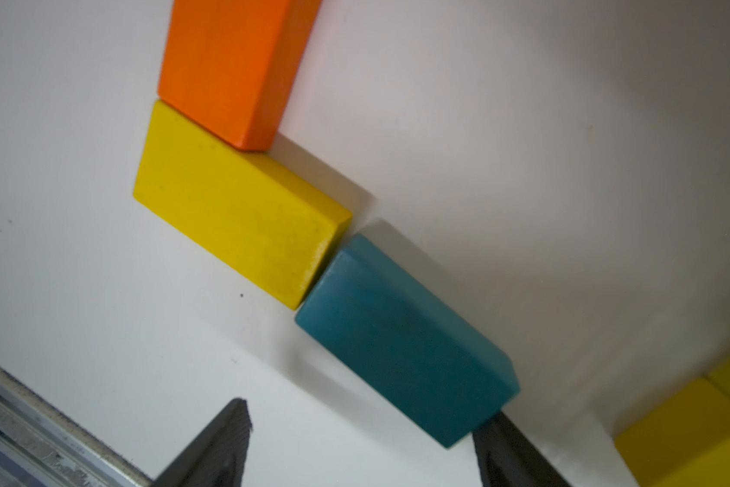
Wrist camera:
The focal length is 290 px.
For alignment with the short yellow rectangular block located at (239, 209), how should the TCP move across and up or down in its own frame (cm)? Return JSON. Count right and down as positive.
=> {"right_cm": -3.3, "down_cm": -6.2}
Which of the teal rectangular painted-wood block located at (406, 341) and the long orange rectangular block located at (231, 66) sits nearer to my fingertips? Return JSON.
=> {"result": "teal rectangular painted-wood block"}
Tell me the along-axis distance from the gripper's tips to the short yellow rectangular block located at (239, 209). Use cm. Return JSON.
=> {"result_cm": 1.5}
